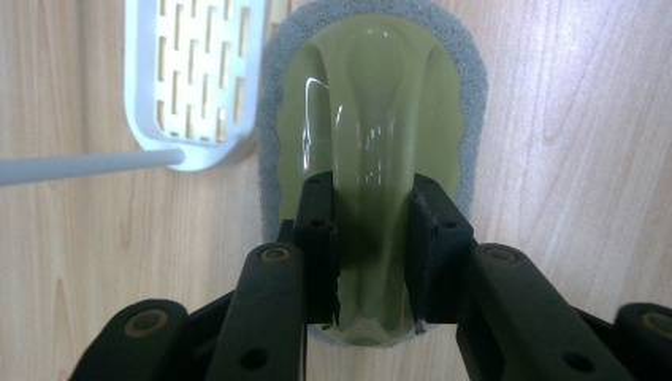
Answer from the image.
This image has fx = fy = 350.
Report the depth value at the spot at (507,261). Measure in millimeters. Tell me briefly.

Depth: 70mm.

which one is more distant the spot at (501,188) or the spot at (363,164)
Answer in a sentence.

The spot at (501,188) is deeper.

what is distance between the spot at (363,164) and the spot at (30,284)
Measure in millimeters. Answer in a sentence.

My estimate is 292mm.

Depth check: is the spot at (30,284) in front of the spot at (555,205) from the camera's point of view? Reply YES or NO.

NO.

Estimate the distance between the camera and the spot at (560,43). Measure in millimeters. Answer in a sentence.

The spot at (560,43) sits about 149mm away.

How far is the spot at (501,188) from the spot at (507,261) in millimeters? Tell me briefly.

Best guess: 106mm.

